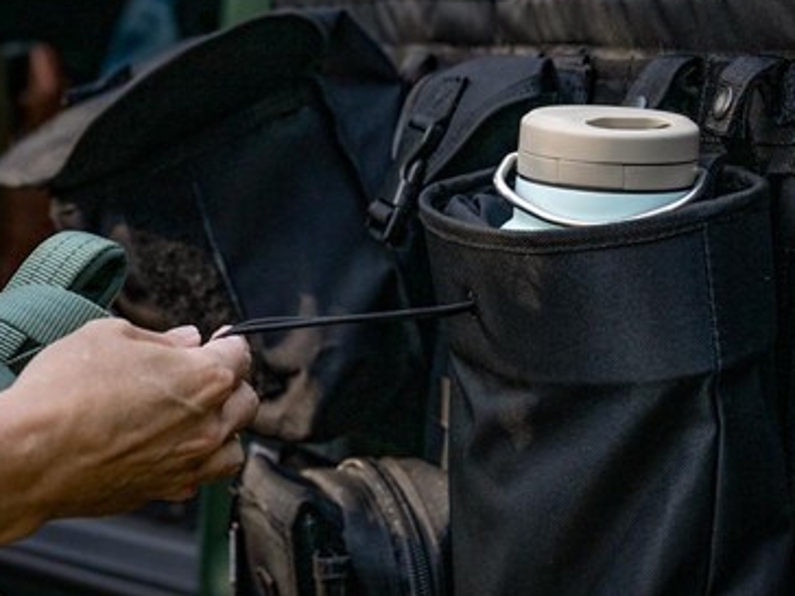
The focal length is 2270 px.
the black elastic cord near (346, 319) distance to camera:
118.1 cm
